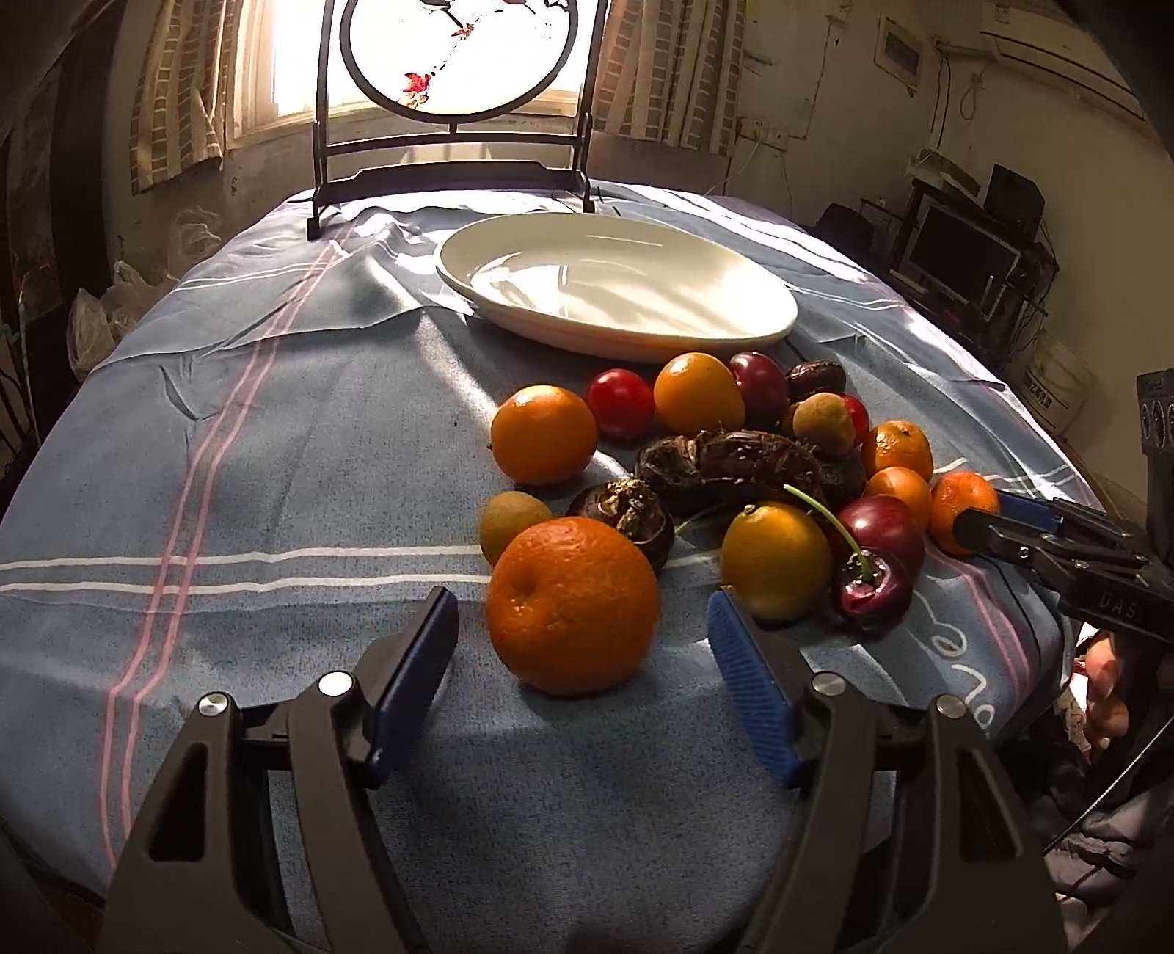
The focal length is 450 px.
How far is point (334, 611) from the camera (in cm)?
12.0
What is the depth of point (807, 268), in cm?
50.5
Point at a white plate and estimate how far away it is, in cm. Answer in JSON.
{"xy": [605, 286], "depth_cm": 31.3}
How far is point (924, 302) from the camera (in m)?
0.90
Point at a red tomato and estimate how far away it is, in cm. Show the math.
Location: (621, 402)
Opposite edges: (608, 371), (638, 437)
Span in pixels = sqrt((638 - 608)**2 + (437 - 371)**2) = 72 px
Actual span ~ 3.1 cm
Depth = focal length * actual span / span in pixels = 450 * 3.1 / 72 = 19.4 cm
